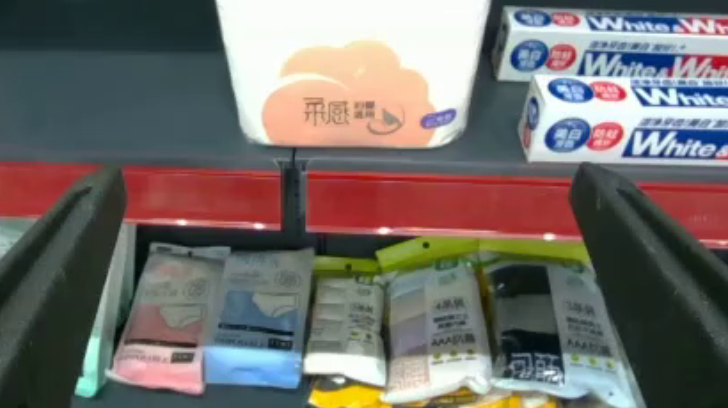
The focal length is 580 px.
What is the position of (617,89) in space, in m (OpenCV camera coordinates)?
(0.152, -0.070, 0.375)

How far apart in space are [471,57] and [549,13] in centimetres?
12.1

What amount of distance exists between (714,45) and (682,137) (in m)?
0.11

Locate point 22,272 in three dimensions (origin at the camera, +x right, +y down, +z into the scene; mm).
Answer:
(-56, 11, 89)

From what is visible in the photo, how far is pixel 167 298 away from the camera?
0.75 metres

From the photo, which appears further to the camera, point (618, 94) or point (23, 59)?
point (23, 59)

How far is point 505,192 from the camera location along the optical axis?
378 mm

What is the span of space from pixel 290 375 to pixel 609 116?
48.5cm

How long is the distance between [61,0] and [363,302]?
1.651ft

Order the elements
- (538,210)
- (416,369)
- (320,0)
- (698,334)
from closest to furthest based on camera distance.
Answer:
(698,334) → (320,0) → (538,210) → (416,369)

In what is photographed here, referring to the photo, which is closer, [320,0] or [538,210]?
[320,0]

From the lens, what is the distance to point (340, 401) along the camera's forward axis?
0.70m

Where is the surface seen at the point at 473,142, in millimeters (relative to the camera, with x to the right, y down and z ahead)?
(70, -40, 398)

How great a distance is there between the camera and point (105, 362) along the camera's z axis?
690mm

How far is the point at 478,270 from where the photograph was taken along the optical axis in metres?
0.76

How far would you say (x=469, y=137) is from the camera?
0.40m

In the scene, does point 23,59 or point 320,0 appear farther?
point 23,59

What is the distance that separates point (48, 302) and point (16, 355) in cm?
1.2

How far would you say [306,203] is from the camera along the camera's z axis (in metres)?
0.38

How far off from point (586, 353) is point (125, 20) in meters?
0.58

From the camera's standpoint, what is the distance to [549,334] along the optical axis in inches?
26.16

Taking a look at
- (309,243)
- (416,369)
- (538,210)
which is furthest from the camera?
(309,243)

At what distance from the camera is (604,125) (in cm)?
37.0
